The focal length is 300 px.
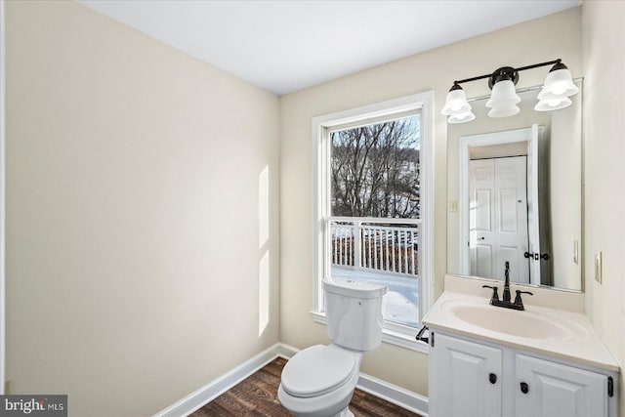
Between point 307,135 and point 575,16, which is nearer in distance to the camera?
point 575,16

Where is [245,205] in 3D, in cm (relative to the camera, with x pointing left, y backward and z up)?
(55, -247, 2)

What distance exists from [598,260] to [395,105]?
1.43m

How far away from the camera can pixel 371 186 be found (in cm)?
247

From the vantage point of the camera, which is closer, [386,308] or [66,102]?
[66,102]

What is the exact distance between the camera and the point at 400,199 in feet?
7.60

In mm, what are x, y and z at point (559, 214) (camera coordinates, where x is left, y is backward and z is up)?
(-1336, -1636, -32)

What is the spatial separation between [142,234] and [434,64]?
2.15 m

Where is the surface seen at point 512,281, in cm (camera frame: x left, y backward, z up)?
(-116, -175, -42)

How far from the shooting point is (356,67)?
2.27 metres

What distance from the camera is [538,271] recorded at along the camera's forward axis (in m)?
1.68

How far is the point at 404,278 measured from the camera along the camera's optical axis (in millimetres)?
3084

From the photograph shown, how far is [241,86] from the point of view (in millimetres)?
2436

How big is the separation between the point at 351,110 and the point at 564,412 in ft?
6.82

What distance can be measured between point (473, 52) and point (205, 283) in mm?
2340

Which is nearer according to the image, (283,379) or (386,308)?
(283,379)

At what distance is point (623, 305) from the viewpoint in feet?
3.31

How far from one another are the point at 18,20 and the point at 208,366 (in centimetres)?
223

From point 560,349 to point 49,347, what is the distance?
2.27 meters

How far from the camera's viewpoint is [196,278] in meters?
2.11

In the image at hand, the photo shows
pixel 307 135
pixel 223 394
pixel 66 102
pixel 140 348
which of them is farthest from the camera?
pixel 307 135

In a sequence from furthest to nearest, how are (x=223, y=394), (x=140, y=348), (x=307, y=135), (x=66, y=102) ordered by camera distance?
(x=307, y=135)
(x=223, y=394)
(x=140, y=348)
(x=66, y=102)

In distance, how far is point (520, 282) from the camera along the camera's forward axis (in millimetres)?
1727
